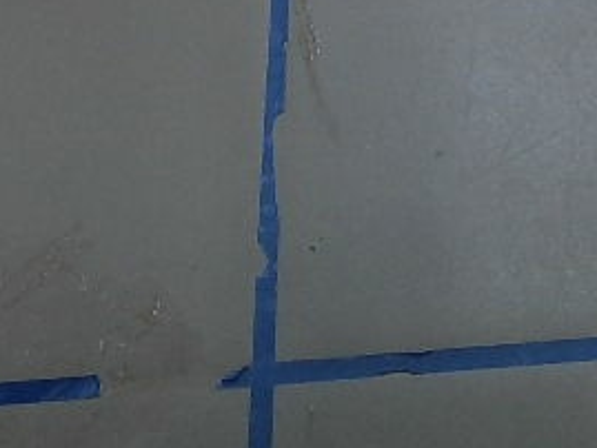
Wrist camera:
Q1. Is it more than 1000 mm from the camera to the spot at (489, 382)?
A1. No.

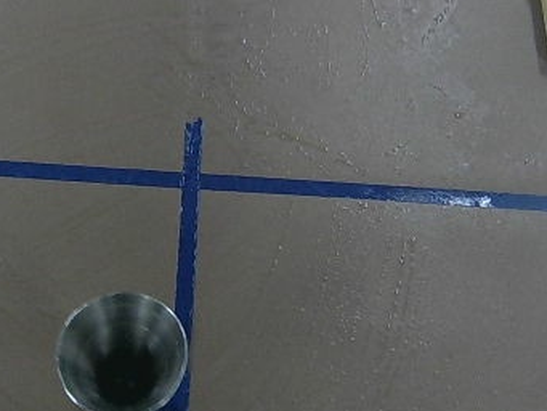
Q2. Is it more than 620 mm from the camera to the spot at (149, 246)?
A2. No.

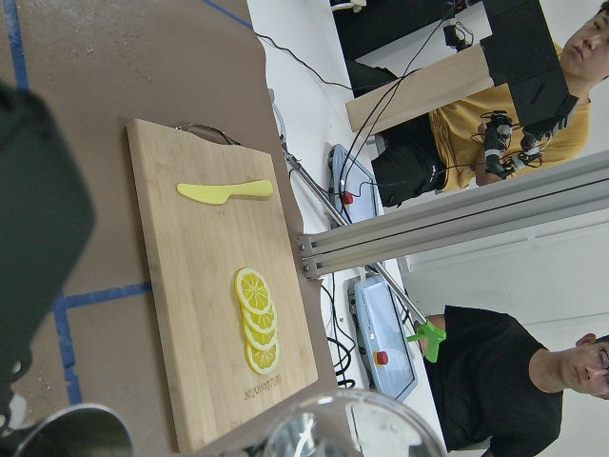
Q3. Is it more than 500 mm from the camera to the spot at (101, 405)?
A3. No.

